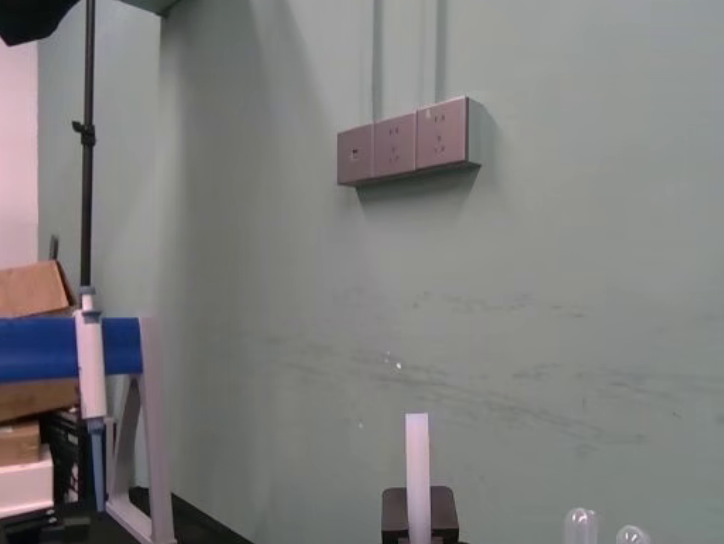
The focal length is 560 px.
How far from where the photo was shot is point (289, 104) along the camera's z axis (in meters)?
1.112

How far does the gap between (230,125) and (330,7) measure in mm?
376

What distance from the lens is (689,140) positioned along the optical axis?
57.6cm

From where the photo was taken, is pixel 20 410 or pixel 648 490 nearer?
pixel 648 490

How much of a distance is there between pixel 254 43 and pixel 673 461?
3.589ft

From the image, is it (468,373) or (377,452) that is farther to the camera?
(377,452)

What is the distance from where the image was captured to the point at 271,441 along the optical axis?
1.118 meters

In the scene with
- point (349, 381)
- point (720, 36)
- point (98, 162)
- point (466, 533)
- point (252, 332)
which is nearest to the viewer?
point (720, 36)

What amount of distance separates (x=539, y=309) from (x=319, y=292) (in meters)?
0.441

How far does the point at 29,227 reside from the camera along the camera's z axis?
2.488 metres

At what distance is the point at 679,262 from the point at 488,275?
9.56 inches

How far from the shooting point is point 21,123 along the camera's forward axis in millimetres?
2466

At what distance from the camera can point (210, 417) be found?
130.5 centimetres

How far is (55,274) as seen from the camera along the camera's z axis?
5.601 ft

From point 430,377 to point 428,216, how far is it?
241 millimetres

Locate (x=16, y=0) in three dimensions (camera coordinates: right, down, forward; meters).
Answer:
(-0.665, -0.522, 1.126)

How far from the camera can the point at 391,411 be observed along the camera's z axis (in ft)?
2.870

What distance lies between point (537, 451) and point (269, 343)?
60.9 centimetres

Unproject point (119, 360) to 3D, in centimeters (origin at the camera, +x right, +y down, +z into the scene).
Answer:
(-28.8, 10.6, 66.7)

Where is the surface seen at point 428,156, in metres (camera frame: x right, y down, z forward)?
(0.095, -0.163, 0.800)

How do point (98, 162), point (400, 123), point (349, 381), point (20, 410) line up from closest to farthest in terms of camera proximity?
1. point (400, 123)
2. point (349, 381)
3. point (20, 410)
4. point (98, 162)

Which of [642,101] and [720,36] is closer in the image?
[720,36]

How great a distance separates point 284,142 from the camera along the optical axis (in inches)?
44.10
